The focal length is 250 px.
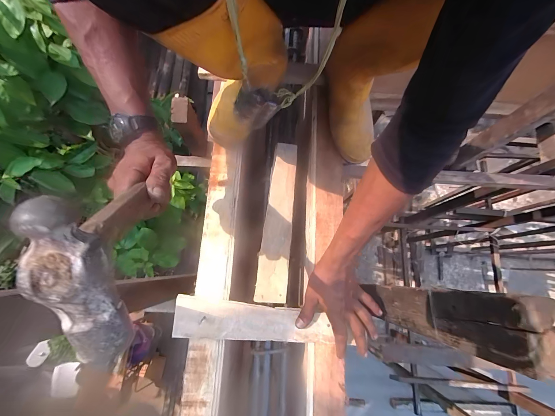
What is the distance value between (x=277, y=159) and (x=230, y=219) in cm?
17.0

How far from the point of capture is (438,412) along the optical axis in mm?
1614

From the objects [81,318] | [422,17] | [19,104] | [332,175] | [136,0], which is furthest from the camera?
[19,104]

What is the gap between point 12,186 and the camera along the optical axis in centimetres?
87.0

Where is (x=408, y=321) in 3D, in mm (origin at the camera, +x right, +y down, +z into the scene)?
(212, 184, 410)

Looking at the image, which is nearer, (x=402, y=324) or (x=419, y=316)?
(x=419, y=316)

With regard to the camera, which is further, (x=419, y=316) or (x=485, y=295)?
(x=419, y=316)

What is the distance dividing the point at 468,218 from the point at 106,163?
2607mm

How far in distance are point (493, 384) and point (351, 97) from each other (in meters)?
2.26

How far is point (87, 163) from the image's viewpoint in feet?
3.69

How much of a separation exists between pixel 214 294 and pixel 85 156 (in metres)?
1.05

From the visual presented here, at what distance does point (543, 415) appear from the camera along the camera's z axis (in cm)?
148.0

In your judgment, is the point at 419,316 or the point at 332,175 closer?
the point at 419,316

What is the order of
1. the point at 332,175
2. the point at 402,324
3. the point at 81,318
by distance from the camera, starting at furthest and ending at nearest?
1. the point at 332,175
2. the point at 402,324
3. the point at 81,318

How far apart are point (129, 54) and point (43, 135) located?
42.25 inches

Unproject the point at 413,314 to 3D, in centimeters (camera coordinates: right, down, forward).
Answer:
(21.1, 16.6, 39.5)

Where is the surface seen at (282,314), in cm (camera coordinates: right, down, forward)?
(1.0, 19.3, 46.1)

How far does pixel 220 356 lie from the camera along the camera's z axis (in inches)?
17.87

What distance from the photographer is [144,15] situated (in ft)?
0.78

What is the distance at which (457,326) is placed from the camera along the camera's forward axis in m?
0.30

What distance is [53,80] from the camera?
90.6 centimetres

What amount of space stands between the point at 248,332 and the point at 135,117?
1.257 ft

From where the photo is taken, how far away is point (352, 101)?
49.1cm
